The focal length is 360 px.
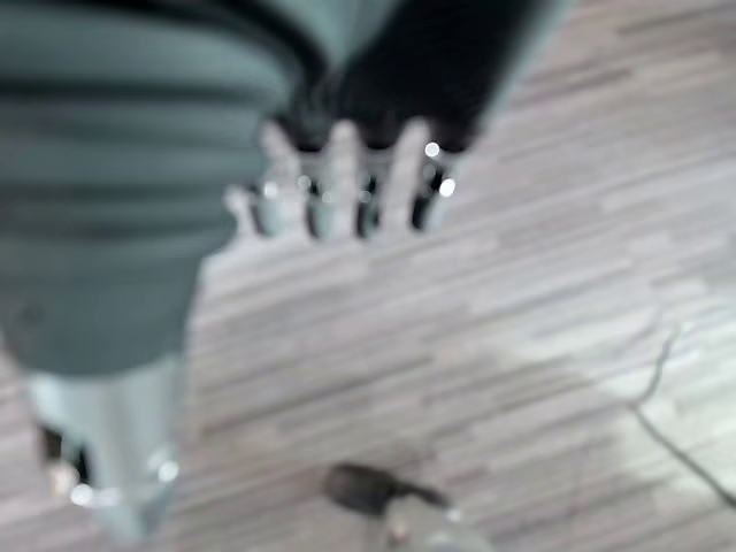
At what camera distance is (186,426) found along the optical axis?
0.566m

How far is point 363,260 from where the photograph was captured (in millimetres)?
604

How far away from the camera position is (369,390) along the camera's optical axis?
572 millimetres

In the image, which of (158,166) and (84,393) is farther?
(84,393)

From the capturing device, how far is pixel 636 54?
654 millimetres

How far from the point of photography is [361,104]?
0.321 ft

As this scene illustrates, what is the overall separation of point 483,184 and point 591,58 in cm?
31.9

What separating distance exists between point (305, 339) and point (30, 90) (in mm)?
521

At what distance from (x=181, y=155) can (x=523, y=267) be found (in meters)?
0.601

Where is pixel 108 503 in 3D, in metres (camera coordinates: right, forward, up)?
(-0.117, 0.176, -0.102)

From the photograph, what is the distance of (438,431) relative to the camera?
56.3 centimetres

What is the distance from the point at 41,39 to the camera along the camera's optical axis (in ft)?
0.227

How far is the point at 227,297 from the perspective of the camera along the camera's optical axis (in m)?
0.594

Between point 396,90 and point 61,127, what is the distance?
3.31 inches

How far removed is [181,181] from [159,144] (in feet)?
0.036

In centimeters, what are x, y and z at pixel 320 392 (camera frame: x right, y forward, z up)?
(-4.8, 57.1, -15.6)

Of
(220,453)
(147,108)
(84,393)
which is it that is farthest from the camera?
(220,453)

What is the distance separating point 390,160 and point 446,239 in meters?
0.509

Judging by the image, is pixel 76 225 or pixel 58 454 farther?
pixel 58 454

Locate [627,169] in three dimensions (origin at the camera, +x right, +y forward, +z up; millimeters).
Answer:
(471, 619, 211)

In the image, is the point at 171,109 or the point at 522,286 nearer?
the point at 171,109

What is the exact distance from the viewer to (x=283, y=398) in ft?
1.870

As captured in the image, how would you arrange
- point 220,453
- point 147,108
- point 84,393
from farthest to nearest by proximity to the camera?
point 220,453 → point 84,393 → point 147,108
